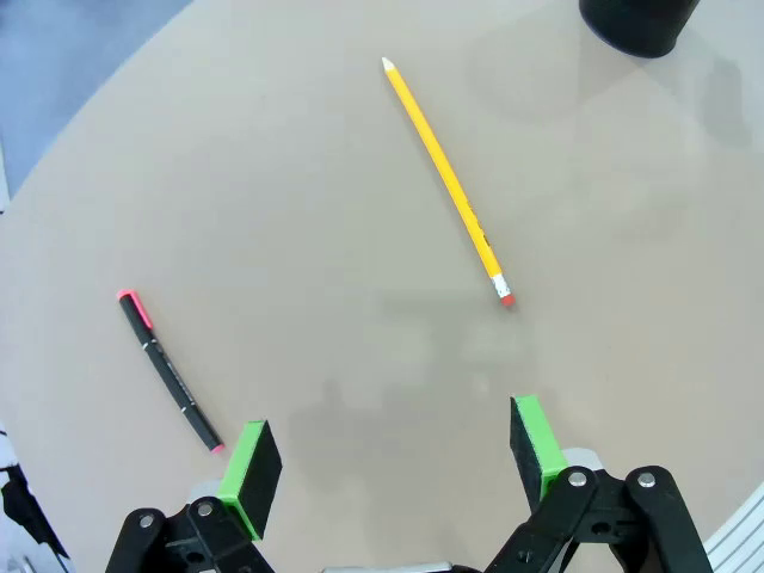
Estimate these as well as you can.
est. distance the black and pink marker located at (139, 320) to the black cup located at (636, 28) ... 404 mm
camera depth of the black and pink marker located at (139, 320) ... 279 mm
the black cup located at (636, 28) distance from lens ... 215 mm
